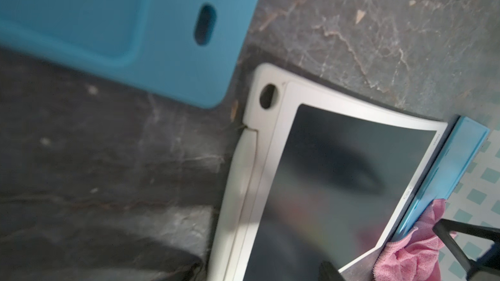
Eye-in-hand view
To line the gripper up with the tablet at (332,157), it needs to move 36 mm right.
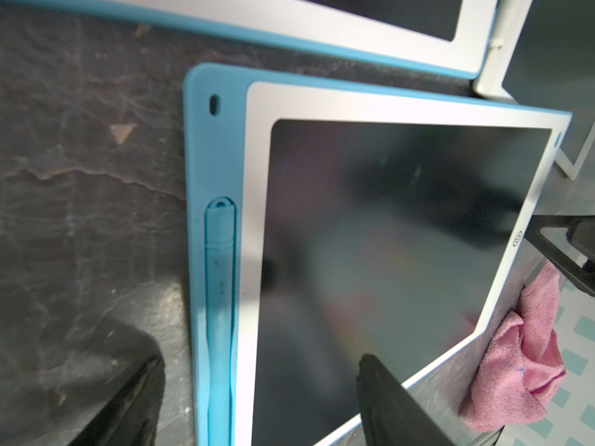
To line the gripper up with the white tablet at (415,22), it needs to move 56 mm right.
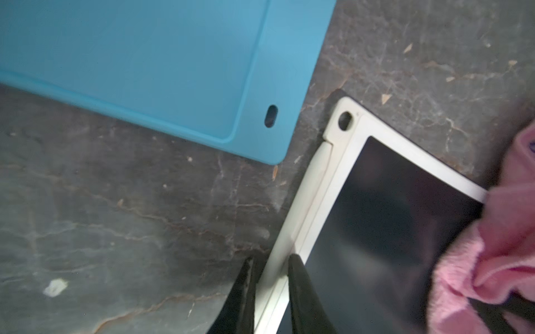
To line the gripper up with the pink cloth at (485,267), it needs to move 131 mm right.
